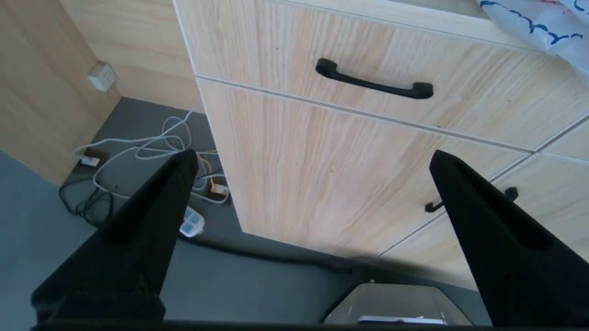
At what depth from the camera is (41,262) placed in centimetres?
95.6

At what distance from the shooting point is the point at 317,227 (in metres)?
0.821

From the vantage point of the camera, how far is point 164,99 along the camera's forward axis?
1.204 m

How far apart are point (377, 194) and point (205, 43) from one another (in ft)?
1.302

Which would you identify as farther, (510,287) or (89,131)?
(89,131)

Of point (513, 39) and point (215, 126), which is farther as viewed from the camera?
point (215, 126)

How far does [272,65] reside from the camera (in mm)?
363

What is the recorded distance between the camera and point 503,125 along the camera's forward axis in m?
0.365

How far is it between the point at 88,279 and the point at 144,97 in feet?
4.283

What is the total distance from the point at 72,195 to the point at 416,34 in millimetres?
1191

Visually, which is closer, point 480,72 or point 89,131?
point 480,72

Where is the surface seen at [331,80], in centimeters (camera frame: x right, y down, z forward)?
(4.4, -10.3, 36.2)

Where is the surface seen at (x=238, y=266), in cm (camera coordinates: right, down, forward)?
(-18.3, 32.5, 100.8)

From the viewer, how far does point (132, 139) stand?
3.810 ft

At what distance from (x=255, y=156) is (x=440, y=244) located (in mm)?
501

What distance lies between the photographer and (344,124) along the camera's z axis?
16.81 inches

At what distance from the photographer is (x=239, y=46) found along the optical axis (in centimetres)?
34.9

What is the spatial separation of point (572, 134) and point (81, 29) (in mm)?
1255

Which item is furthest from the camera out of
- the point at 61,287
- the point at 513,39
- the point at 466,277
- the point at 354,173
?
the point at 466,277

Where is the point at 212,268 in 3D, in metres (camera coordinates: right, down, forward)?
(-0.269, 0.332, 0.999)

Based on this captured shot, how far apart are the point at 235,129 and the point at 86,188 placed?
0.868 m

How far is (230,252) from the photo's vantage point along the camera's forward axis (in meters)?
1.021

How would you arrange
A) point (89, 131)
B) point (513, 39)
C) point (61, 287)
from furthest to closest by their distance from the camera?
point (89, 131) → point (513, 39) → point (61, 287)
